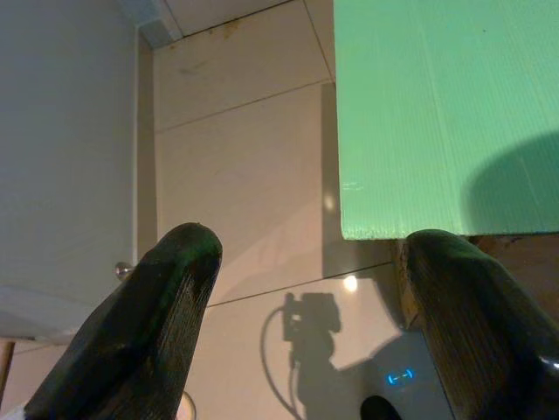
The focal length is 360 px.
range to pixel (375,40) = 33.2 cm.
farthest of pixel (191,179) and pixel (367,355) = Pixel (191,179).
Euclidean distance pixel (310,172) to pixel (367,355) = 41.2 cm.
